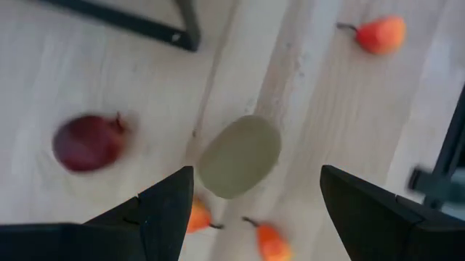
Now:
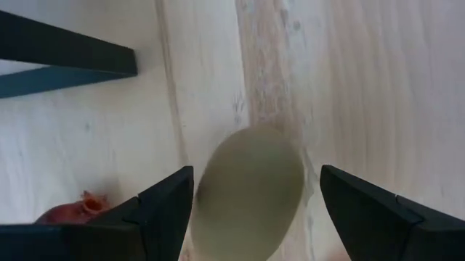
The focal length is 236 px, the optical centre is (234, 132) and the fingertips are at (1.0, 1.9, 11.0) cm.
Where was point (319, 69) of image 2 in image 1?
[303, 103]
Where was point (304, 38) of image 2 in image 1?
[303, 82]
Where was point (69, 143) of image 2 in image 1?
[111, 74]
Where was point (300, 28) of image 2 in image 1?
[303, 77]
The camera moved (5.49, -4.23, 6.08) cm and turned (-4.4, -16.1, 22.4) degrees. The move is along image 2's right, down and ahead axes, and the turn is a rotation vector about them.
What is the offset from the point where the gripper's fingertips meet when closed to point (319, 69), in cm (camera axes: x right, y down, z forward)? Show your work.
Same point in image 1: (303, 103)
Lens distortion: small
Corrected for the turn = (303, 103) rotated by (4.4, 16.1, -22.4) degrees = (360, 38)
Shift in x = 360 - 319 = 41 px
Pixels from centre = 360 - 234 = 126 px
Depth = (focal length × move right - pixels from centre × move ahead) / shift = (236 × 5.49 - 126 × 6.08) / 41 = (1295.64 - 766.08) / 41 = 529.56 / 41 = 12.9 cm
Right of the camera = (x - centre x) × depth / focal length = (319 - 234) × 12.9 / 236 = 4.6 cm
Down from the camera = (y - centre y) × depth / focal length = (69 - 132) × 12.9 / 236 = -3.4 cm
Offset = (right, down, depth) - fingertips = (4.6, -3.4, 12.9) - (1.0, 1.9, 11.0) = (3.6, -5.3, 1.9) cm
If I closed now, would that point be between the fingertips? no
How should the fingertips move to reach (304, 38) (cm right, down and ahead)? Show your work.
Same point in image 1: (303, 82)
Lens distortion: small
Corrected for the turn = (303, 82) rotated by (4.4, 16.1, -22.4) degrees = (351, 16)
Shift in x = 351 - 304 = 47 px
Pixels from centre = 351 - 234 = 117 px
Depth = (focal length × move right - pixels from centre × move ahead) / shift = (236 × 5.49 - 117 × 6.08) / 47 = (1295.64 - 711.36) / 47 = 584.28 / 47 = 12.4 cm
Right of the camera ≈ 3.8 cm
Down from the camera ≈ -5.1 cm
Offset = (right, down, depth) - fingertips = (3.8, -5.1, 12.4) - (1.0, 1.9, 11.0) = (2.8, -7.0, 1.4) cm
If I closed now, would that point be between the fingertips? no
